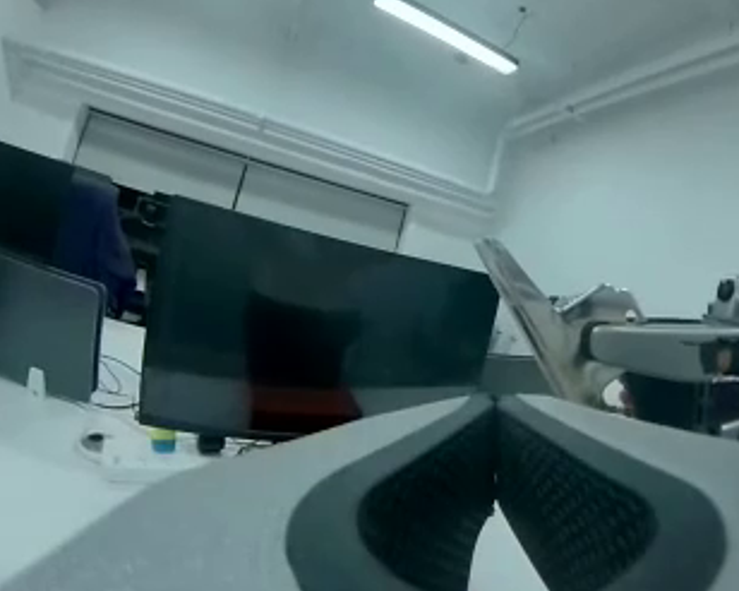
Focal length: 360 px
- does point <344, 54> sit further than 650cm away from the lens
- no
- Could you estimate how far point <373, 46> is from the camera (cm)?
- approx. 345.7cm
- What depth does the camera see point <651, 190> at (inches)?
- approx. 82.2in
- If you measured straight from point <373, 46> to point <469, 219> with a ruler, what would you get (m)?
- approx. 2.310m
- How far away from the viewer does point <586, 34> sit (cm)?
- approx. 219.2cm
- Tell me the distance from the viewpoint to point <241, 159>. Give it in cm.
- approx. 376.3cm
